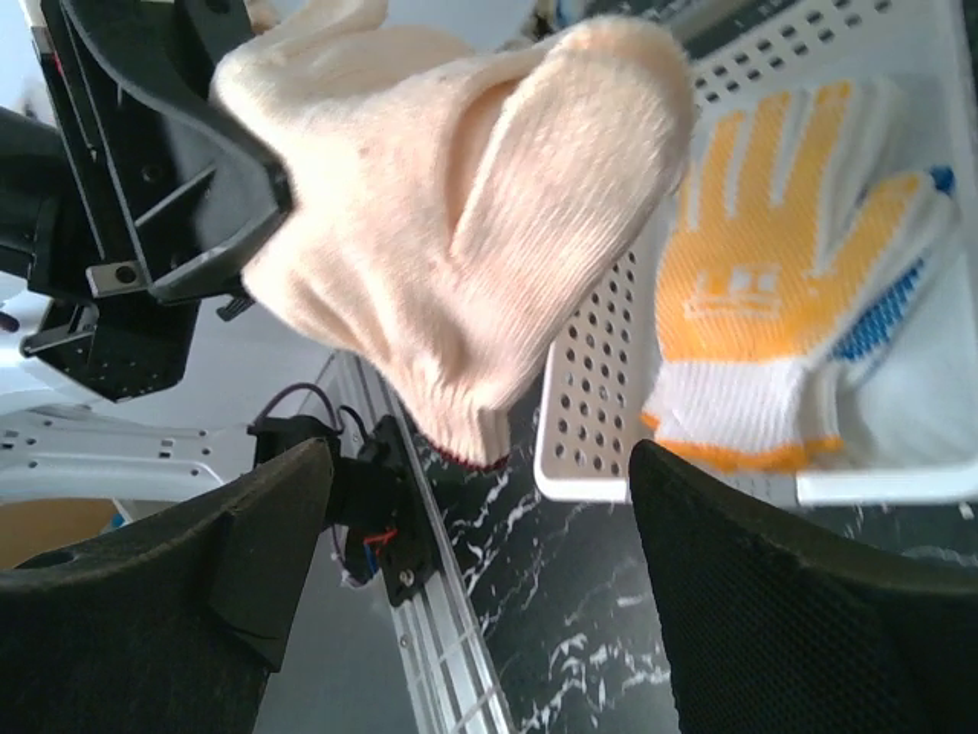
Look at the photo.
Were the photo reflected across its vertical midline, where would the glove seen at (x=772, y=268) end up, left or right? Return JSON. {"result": "left"}
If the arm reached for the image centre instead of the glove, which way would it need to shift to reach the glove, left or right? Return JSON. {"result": "right"}
